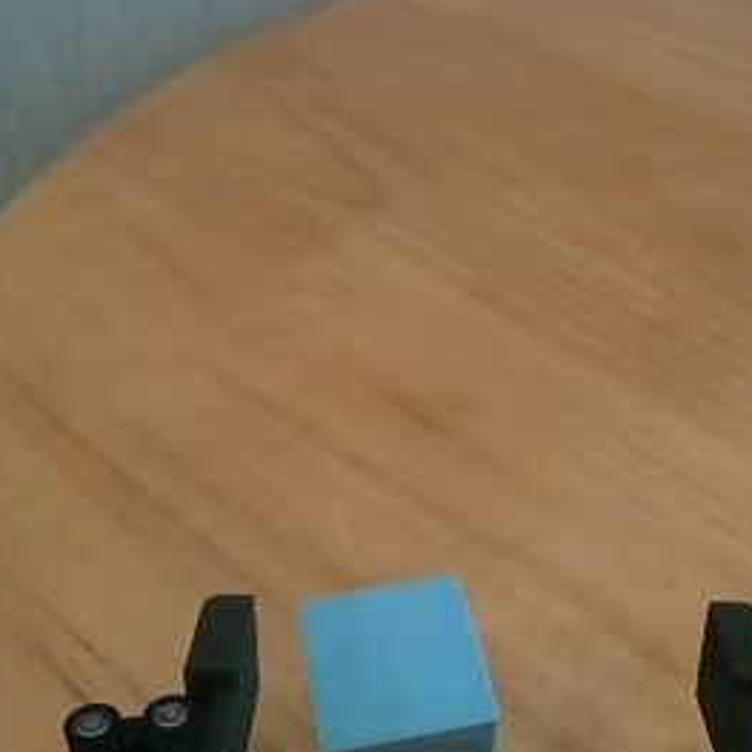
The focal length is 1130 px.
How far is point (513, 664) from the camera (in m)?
0.227
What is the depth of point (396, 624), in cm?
19.8
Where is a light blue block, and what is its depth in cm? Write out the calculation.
Location: (401, 687)
Endpoints: (316, 716), (491, 685)
Span in the image = √((491 - 316)² + (716 - 685)²) = 178 px
True span ≈ 3.0 cm
Distance = focal length · true span / span in the image = 1130 · 3.0 / 178 = 19.0 cm
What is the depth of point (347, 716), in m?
0.186
